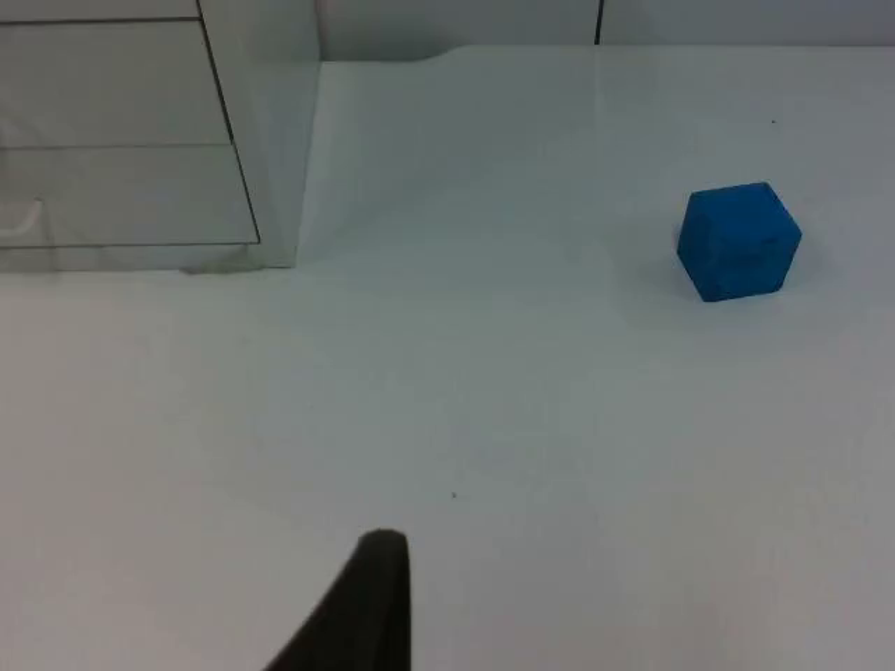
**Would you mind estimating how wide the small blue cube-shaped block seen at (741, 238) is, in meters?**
0.075 meters

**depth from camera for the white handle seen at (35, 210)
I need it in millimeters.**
520 millimeters

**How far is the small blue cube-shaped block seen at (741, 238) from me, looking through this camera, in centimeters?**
49.9 centimeters

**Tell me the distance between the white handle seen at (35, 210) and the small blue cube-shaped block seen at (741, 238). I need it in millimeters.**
421 millimeters

